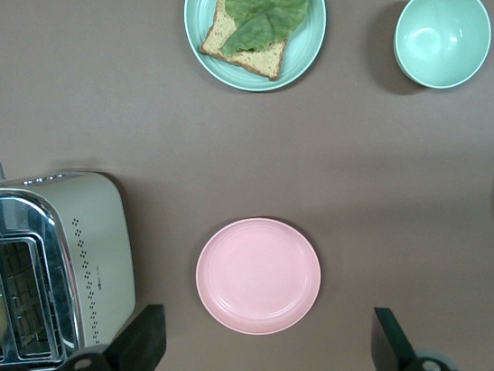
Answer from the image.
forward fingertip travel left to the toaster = 0.216 meters
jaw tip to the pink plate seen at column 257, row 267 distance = 0.417 meters
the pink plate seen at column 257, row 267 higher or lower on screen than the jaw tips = higher
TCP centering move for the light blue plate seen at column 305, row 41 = 0.030 meters to the right, then 0.253 meters up
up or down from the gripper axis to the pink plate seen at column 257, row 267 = down
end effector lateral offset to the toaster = 0.239 meters to the left
